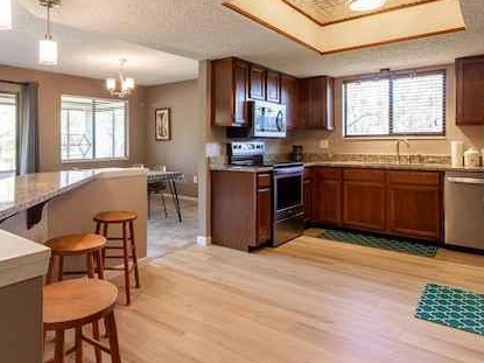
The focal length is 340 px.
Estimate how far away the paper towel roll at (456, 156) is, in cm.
400.4
